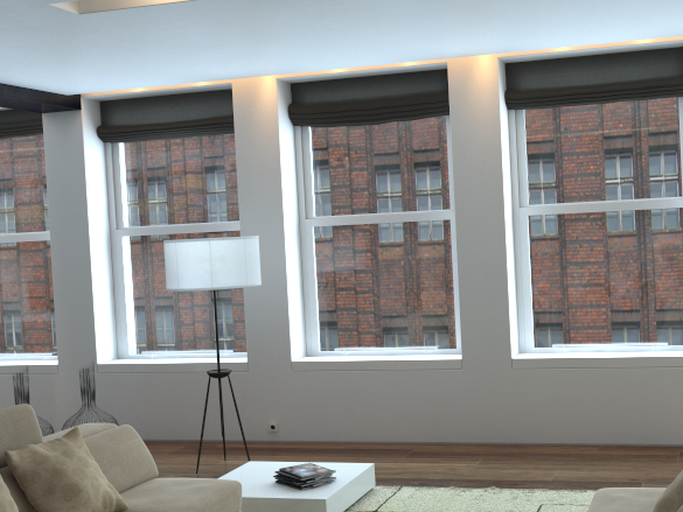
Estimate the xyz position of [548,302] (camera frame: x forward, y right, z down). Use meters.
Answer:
(8.17, 1.65, 0.37)

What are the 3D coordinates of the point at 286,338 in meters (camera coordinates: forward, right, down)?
(8.59, -0.45, 0.68)

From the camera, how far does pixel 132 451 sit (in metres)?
5.84

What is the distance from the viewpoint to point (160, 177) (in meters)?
9.35

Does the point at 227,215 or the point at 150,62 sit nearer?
the point at 150,62

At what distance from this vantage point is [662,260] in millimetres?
7852

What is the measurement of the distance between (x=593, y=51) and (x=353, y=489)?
377cm

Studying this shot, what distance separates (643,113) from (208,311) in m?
4.07

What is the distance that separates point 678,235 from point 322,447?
10.7 ft

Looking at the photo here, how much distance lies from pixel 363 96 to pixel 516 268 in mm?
1906

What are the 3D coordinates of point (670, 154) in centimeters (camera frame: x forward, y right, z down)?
(784, 254, -78)

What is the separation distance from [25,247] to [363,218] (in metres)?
3.32

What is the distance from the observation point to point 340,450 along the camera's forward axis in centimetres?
817

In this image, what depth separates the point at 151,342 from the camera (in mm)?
9403

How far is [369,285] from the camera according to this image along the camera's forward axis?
868 centimetres

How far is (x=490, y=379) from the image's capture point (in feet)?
26.3

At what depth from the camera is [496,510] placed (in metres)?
6.11

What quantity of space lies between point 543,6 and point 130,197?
4682 millimetres

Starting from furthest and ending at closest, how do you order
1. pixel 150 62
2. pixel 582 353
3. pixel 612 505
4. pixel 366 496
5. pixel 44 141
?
pixel 44 141 > pixel 582 353 > pixel 150 62 > pixel 366 496 > pixel 612 505

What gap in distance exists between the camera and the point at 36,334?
9806mm

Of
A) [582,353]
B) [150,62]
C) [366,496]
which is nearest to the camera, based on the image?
[366,496]

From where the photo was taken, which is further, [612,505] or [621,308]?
[621,308]

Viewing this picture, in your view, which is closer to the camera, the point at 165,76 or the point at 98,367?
the point at 165,76
